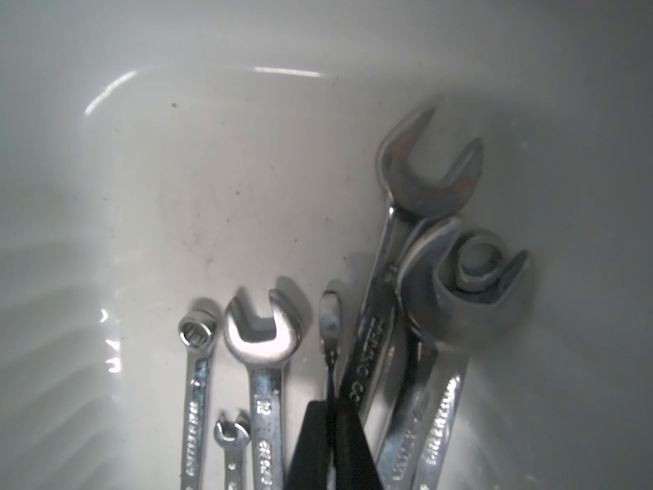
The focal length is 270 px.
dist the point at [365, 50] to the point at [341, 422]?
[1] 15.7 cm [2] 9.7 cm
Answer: [2]
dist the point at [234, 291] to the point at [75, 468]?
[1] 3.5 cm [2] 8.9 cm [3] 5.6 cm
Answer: [2]
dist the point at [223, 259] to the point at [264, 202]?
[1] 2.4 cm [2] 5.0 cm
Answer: [1]
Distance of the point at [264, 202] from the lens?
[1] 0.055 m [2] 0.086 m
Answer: [2]
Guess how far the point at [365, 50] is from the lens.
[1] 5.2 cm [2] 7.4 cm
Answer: [2]
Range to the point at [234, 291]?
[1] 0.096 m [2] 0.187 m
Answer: [1]
